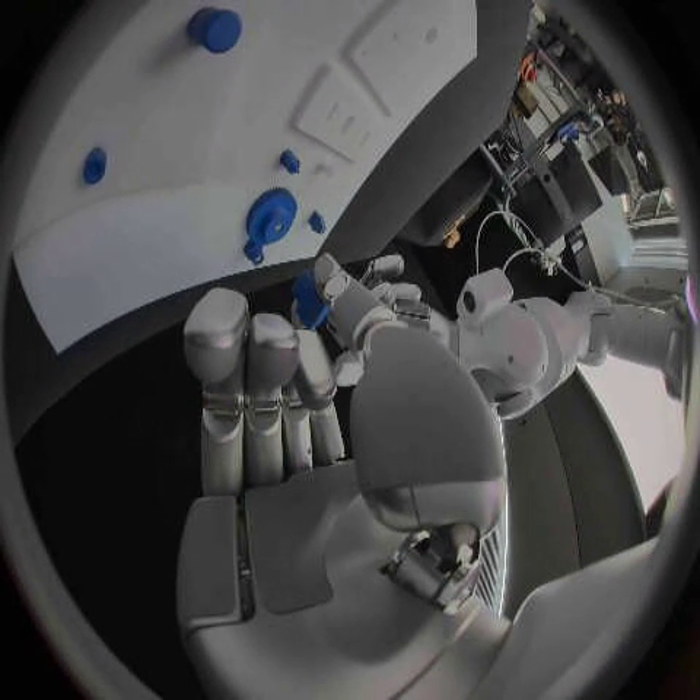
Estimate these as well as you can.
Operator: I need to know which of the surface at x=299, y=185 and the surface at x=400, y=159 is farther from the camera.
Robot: surface at x=400, y=159
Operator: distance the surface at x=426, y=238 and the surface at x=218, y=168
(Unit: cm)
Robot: 134.8
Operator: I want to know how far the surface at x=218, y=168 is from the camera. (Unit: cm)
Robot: 10.6
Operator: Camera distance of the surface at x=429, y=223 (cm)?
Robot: 113.7
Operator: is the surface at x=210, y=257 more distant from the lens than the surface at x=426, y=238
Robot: no
